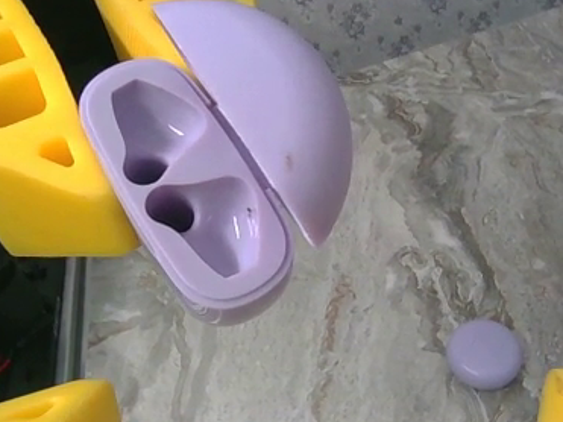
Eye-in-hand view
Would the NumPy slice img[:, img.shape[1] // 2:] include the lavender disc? Yes
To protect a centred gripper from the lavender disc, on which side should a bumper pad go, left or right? Right
